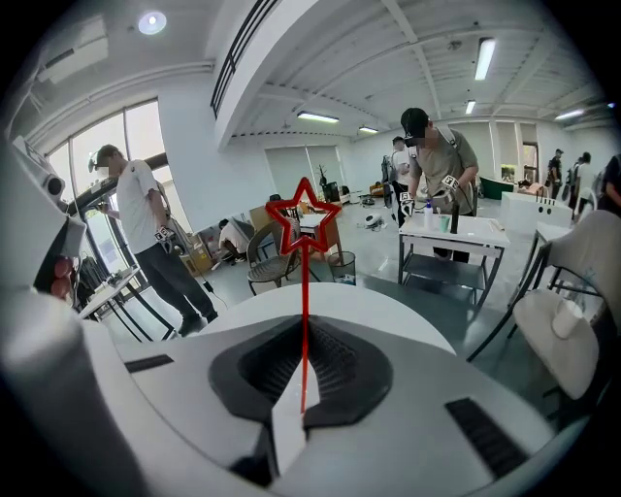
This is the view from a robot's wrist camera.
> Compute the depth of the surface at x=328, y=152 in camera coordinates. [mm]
It's roughly 4811 mm from the lens.
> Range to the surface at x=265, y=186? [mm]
The depth is 3820 mm.
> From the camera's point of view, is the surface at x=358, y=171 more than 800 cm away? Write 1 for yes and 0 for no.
0
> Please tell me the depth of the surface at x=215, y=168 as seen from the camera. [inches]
Its depth is about 116.2 in.
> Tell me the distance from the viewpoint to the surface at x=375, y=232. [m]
2.793 m.
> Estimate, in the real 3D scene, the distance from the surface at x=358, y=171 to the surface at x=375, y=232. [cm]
About 398.9 cm, straight-line.
